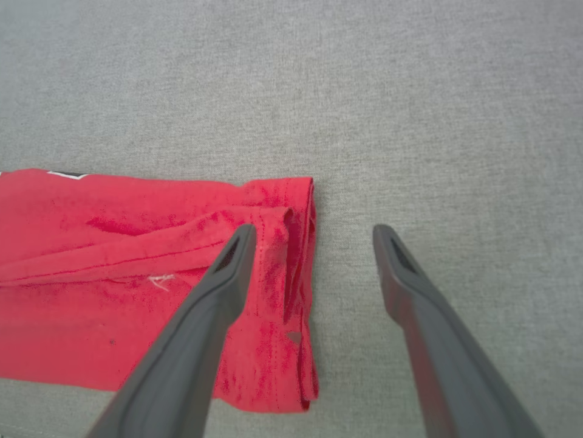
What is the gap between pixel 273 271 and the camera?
144mm

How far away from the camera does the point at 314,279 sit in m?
0.159

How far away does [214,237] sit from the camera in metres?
0.154

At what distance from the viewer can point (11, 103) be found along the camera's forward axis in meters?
0.263

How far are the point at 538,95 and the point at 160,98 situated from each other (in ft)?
0.783

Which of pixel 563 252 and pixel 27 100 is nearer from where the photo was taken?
pixel 563 252

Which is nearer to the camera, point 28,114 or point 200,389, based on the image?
point 200,389

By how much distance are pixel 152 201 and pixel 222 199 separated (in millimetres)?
44

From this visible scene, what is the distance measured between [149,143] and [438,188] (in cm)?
18.5

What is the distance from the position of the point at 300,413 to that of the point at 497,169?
0.519 ft

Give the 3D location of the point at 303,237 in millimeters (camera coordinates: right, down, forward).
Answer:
(6, 9, 152)

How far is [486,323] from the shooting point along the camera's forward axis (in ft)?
0.445

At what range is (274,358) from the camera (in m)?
0.148

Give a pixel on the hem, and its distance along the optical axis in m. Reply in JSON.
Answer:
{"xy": [287, 285], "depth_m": 0.147}

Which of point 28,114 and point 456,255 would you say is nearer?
point 456,255

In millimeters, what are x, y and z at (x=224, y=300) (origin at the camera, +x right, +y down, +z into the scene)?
(-18, 22, 81)

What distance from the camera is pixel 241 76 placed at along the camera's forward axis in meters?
0.203

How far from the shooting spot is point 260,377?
0.149 metres
